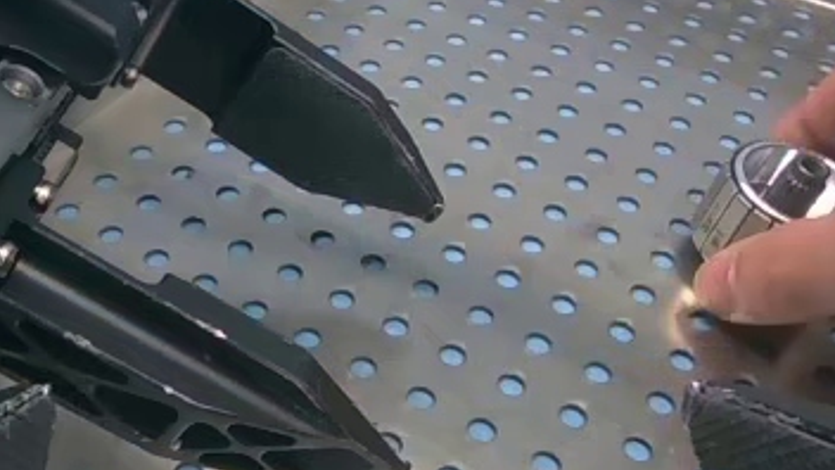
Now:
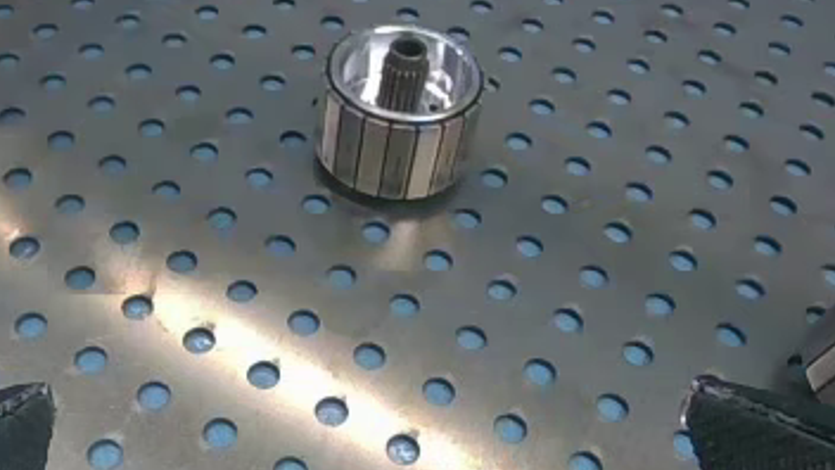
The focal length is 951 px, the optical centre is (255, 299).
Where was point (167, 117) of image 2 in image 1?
hidden
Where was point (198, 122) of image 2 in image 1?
hidden
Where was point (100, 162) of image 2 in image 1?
hidden
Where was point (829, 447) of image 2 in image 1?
on the gripper
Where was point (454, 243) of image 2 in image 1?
out of view
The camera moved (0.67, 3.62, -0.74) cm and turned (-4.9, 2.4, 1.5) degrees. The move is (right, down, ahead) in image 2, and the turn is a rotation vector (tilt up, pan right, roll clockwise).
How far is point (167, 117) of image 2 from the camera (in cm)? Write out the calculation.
Match in image 1: hidden, so can't triangulate
Depth: about 25.1 cm
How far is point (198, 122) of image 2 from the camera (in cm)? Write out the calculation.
Match in image 1: hidden, so can't triangulate
Depth: about 25.0 cm
